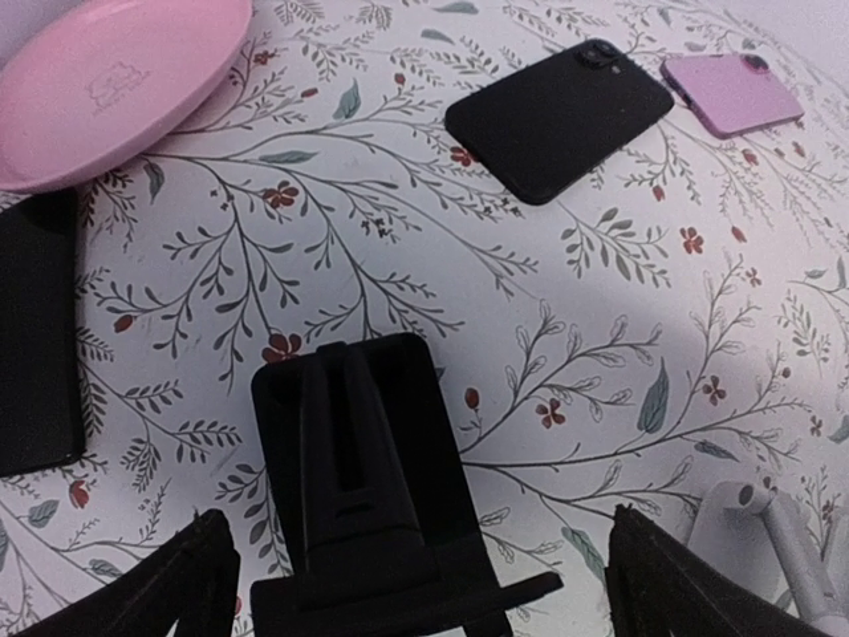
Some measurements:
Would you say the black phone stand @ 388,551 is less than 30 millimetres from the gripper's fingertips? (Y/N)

Y

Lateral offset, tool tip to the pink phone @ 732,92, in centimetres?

22.6 centimetres right

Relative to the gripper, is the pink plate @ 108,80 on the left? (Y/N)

Y

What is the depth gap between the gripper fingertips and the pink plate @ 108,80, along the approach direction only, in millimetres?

191 millimetres

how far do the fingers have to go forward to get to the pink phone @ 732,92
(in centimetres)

23.1 centimetres

